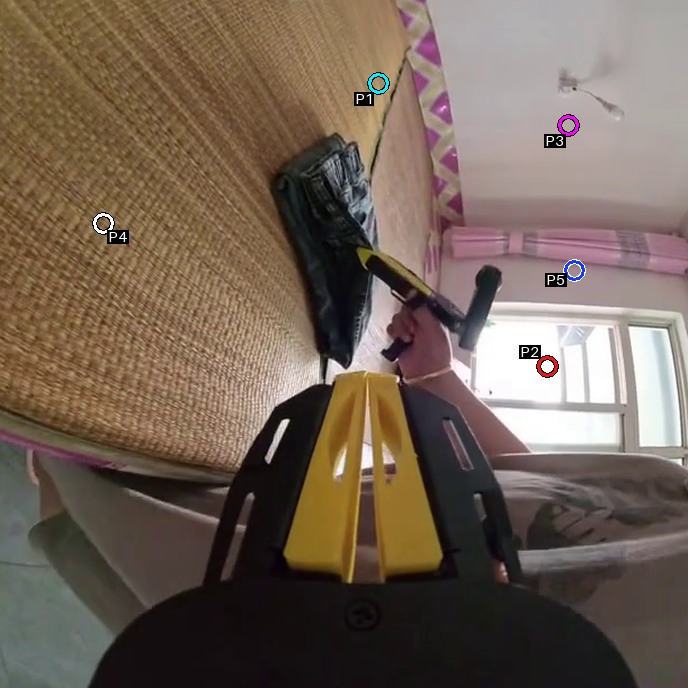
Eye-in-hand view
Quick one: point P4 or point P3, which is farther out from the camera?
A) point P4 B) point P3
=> B
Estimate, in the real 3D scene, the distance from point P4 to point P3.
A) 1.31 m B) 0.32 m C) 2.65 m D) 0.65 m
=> C
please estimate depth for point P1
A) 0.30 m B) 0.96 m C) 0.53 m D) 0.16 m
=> B
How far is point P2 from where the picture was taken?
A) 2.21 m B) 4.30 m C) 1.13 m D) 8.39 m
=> A
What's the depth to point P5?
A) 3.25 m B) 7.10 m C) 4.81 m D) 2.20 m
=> D
